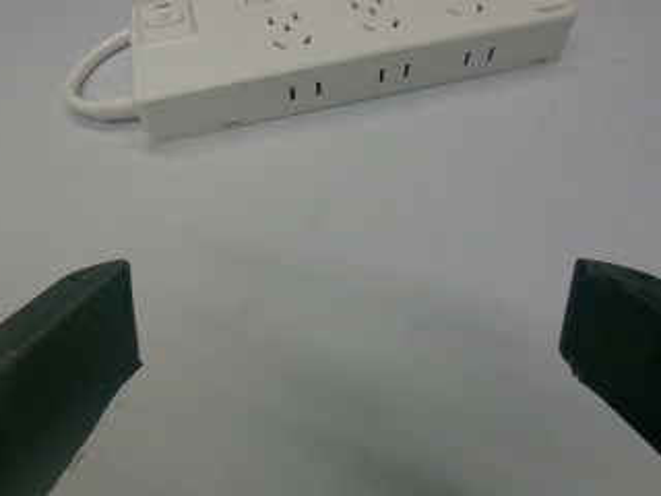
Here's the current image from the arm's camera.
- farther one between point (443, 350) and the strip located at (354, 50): The strip located at (354, 50)
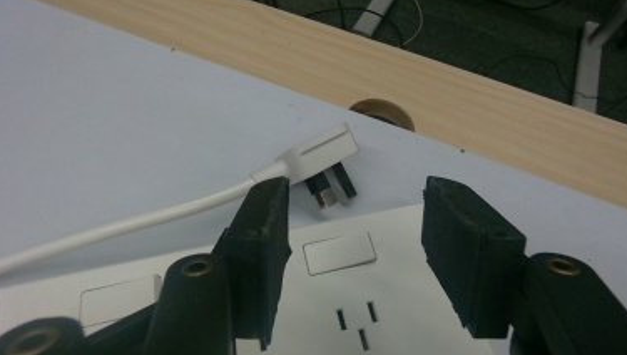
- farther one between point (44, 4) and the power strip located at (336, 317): Point (44, 4)
